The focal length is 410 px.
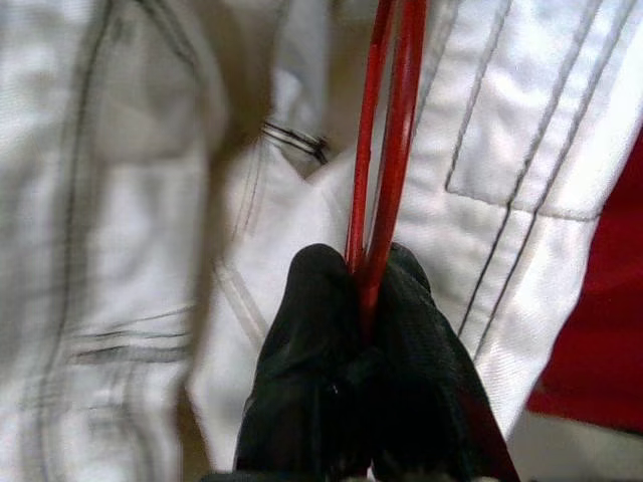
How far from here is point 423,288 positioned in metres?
0.071

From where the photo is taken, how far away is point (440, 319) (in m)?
0.065

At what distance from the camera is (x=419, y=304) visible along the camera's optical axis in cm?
6.6

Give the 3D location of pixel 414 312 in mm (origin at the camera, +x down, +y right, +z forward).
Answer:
(12, 15, 65)

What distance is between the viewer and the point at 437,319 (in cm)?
6.5

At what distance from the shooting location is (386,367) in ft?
0.201

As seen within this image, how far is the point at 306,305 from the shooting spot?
0.221ft

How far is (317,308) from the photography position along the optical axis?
6.7cm

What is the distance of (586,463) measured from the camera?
2.789 ft

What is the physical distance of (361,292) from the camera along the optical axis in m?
0.073
